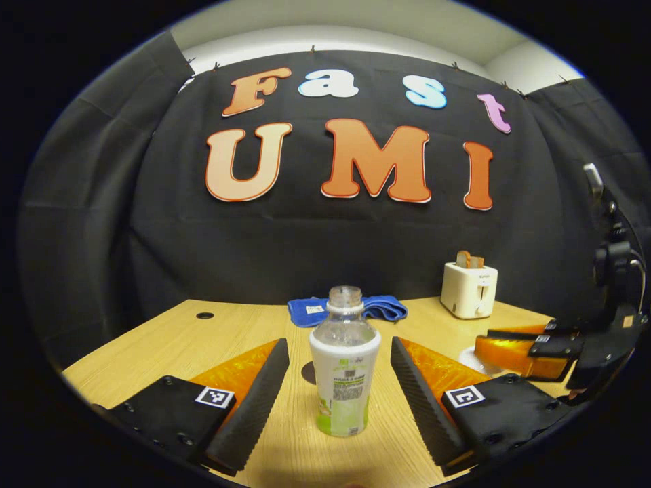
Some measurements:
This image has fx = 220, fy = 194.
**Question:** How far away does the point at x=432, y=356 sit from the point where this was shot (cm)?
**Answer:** Maybe 10.7 centimetres.

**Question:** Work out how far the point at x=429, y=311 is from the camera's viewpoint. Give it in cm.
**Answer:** Depth: 59.0 centimetres.

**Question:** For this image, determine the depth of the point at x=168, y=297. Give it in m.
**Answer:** It's 0.678 metres away.

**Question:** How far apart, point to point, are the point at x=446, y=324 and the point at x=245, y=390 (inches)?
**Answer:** That's roughly 22.2 inches.

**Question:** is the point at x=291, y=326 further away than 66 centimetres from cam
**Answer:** no

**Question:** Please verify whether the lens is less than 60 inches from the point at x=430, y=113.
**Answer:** yes

